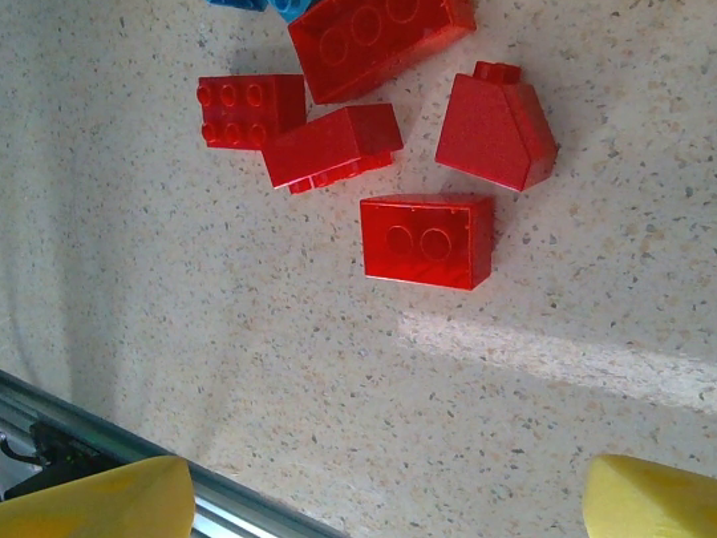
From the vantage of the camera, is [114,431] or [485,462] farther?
[114,431]

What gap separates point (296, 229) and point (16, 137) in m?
0.274

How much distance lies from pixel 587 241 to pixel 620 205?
1.7 centimetres

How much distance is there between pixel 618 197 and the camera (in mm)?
173

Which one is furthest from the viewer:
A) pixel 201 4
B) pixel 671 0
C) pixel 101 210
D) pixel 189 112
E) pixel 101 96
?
pixel 101 210

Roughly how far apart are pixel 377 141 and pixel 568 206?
2.95 inches

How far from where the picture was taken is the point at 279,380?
0.304 m

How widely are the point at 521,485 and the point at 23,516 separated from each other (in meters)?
0.208

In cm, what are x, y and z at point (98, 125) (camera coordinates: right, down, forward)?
(-16.3, -9.0, 33.4)

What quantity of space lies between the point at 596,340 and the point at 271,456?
0.222 metres

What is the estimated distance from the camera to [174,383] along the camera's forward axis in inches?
14.65

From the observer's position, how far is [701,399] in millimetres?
175

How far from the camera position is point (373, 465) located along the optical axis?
27.9 centimetres

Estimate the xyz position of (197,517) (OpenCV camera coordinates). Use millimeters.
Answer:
(-129, 199, 411)

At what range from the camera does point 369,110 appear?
0.200m

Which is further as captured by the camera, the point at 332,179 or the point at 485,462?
the point at 485,462

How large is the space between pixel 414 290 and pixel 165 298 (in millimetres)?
192

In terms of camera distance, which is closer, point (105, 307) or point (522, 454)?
point (522, 454)

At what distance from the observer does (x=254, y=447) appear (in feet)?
1.112

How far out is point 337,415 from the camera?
284 mm

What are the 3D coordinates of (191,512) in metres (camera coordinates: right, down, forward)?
(-0.030, 0.044, 0.093)

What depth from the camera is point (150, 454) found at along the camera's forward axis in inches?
17.07

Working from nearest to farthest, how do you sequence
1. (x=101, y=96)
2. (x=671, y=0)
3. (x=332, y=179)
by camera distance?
1. (x=671, y=0)
2. (x=332, y=179)
3. (x=101, y=96)
